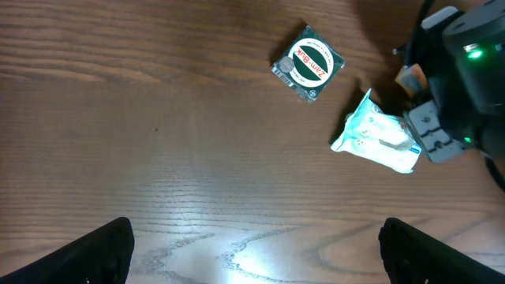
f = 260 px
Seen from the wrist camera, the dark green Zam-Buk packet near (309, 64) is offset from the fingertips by 0.064 meters right.
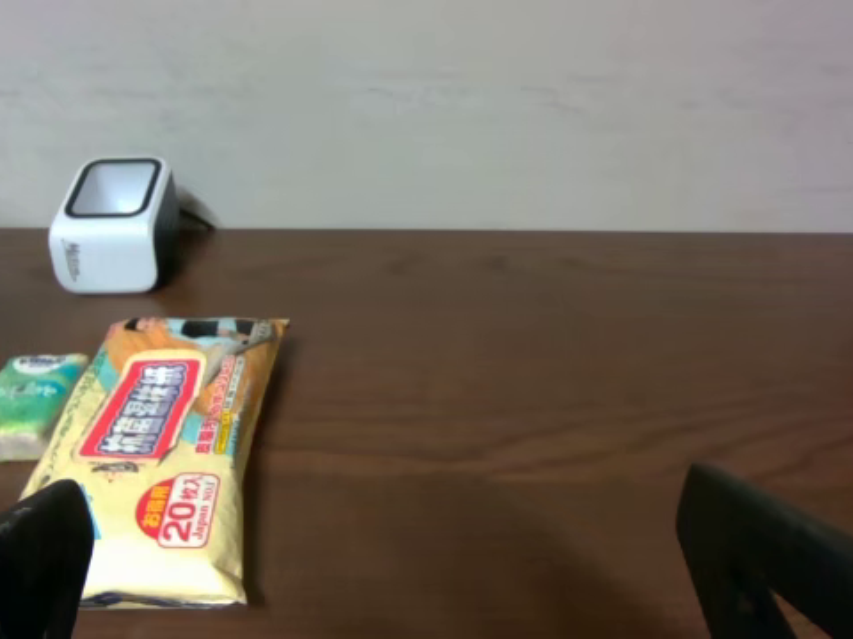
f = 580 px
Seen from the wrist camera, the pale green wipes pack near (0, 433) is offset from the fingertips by 0.205 meters left.
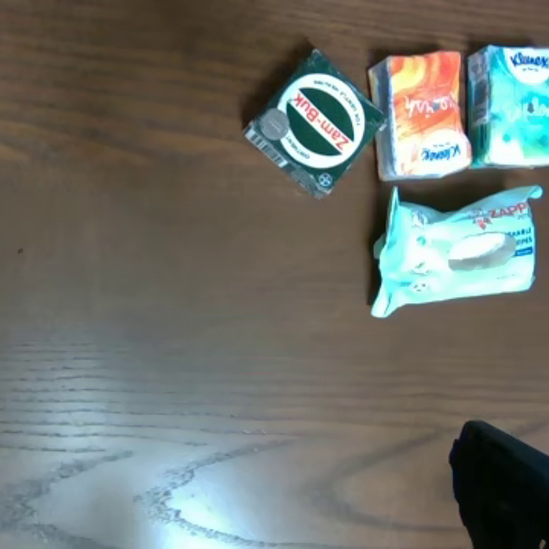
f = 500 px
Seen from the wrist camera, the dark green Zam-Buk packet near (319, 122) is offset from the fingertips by 0.066 meters right.
